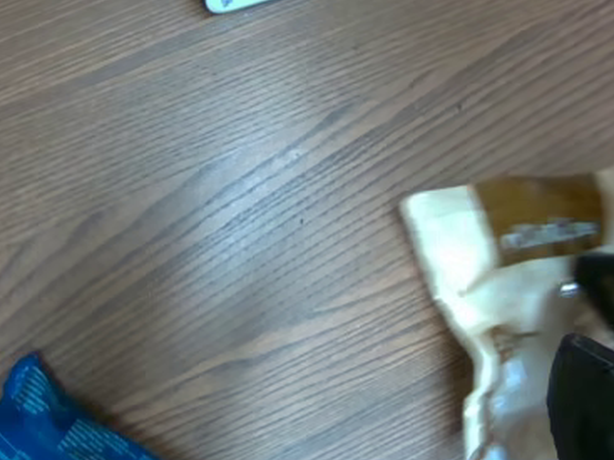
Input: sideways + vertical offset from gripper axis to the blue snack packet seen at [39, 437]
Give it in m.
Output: Shift 0.121 meters left and 0.196 meters down.
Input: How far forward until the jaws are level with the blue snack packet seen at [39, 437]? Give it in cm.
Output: 13.6 centimeters forward.
